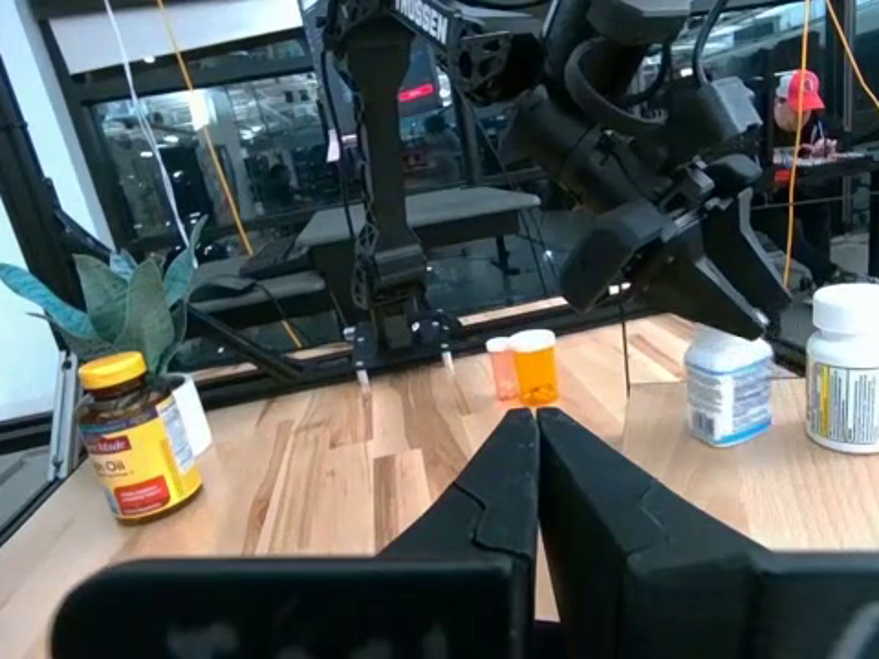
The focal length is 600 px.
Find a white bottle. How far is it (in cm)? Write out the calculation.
Pixel: (854, 345)
Edge pixels: (854, 453), (858, 284)
Apparent span = sqrt((858 - 854)^2 + (453 - 284)^2) = 169 px
True span: about 9.9 cm
Distance = focal length * true span / apparent span = 600 * 9.9 / 169 = 35.1 cm
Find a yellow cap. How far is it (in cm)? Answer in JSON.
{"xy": [114, 368], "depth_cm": 46.2}
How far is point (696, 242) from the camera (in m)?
0.339
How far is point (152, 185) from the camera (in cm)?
326.2
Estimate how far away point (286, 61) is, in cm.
316.2
